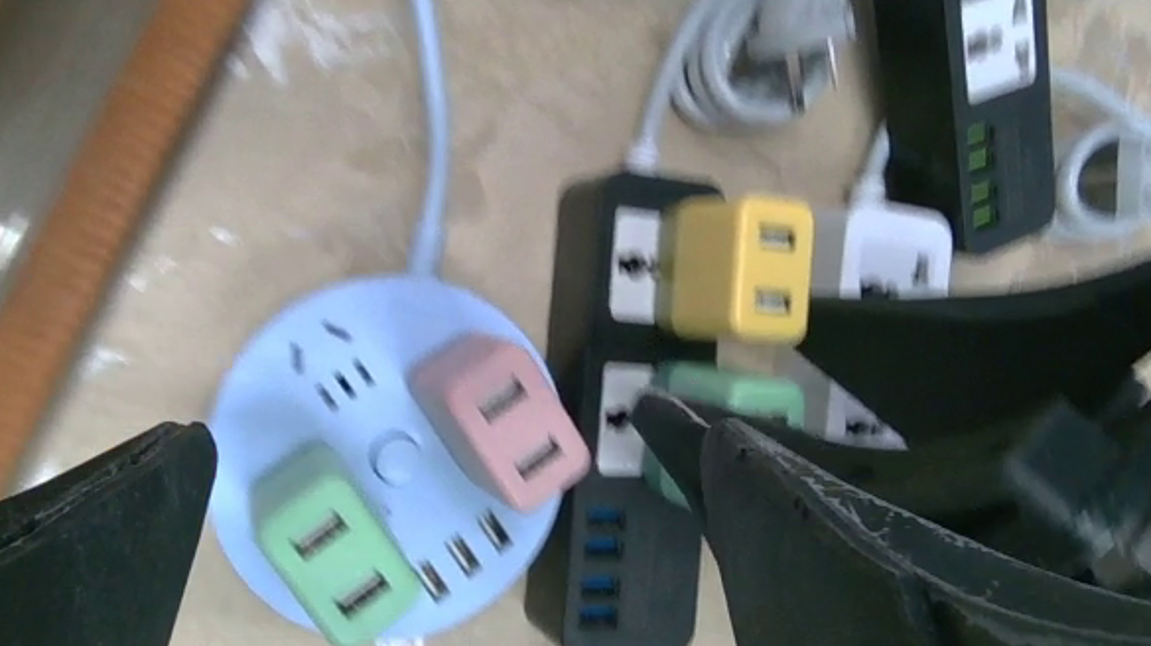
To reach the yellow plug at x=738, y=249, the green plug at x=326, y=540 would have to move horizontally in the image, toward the right.
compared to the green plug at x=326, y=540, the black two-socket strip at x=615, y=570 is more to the right in this shot.
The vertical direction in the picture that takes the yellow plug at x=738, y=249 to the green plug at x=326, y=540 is down.
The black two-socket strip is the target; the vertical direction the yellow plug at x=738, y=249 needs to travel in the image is down.
